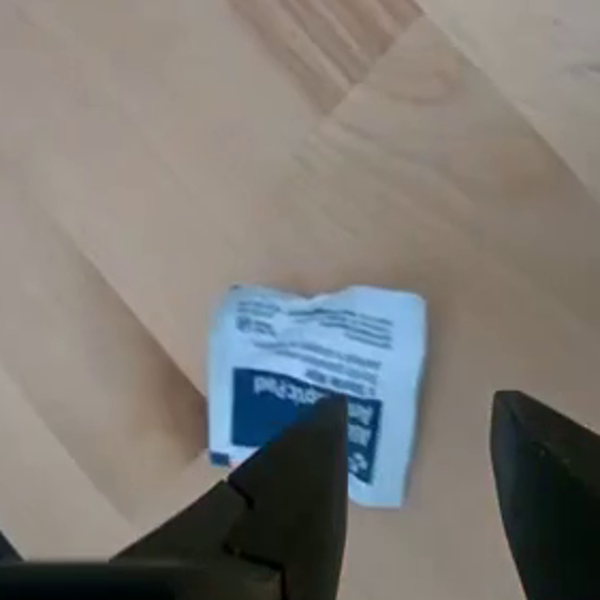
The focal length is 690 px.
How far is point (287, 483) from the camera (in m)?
0.07
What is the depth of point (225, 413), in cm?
15.6
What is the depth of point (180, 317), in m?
0.16
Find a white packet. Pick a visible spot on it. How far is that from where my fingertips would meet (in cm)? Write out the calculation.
Where the fingertips would meet: at (417, 419), depth: about 10.9 cm
White packet: at (302, 349), depth: about 14.7 cm
Forward = object depth - fingertip depth = 14.7 - 10.9 = 3.8 cm
Right of the fingertips: about -2.1 cm
Down from the fingertips: about -0.8 cm
Distance = sqrt(forward^2 + right^2 + down^2) = sqrt(3.8^2 + (-2.1)^2 + (-0.8)^2) = 4.4 cm
